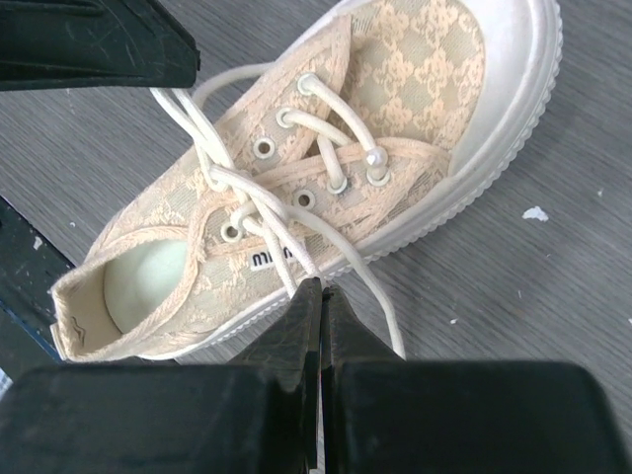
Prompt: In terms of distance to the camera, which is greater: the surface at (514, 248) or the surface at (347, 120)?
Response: The surface at (514, 248)

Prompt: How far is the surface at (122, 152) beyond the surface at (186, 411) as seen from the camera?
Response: 23.0 cm

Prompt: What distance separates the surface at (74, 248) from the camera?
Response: 28.3 cm

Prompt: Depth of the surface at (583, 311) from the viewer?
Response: 18.7 cm

